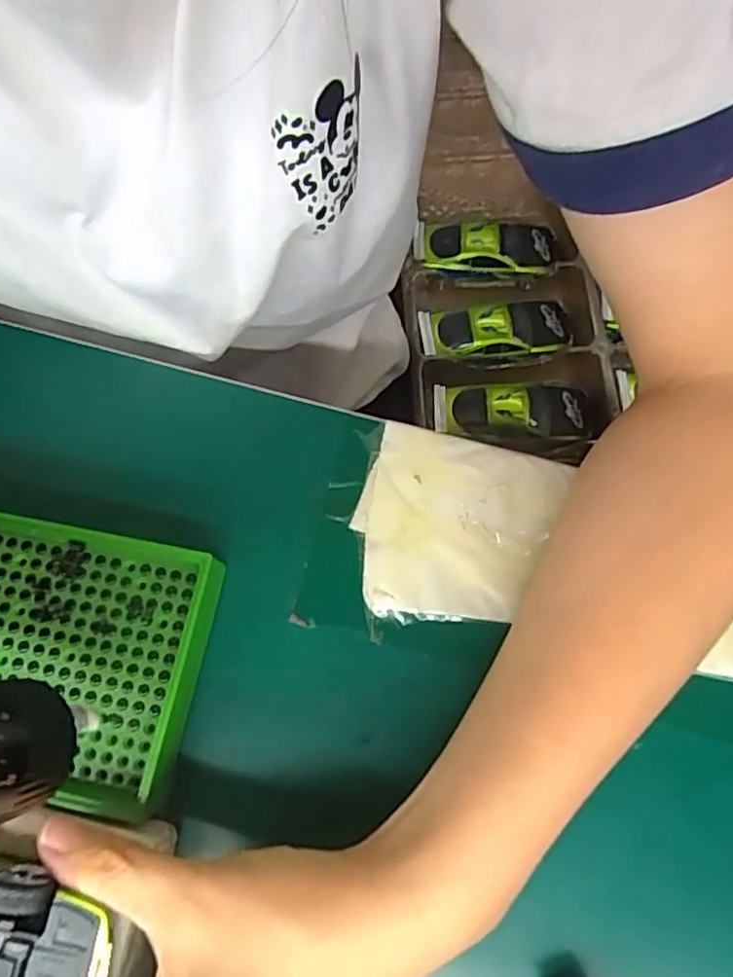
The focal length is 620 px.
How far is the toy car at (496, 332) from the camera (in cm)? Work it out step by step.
Edge pixels: (419, 333), (569, 325)
True size: about 12.5 cm
Apparent size = sqrt((569 - 419)^2 + (333 - 325)^2) = 150 px
Depth = focal length * true size / apparent size = 620 * 12.5 / 150 = 51.7 cm
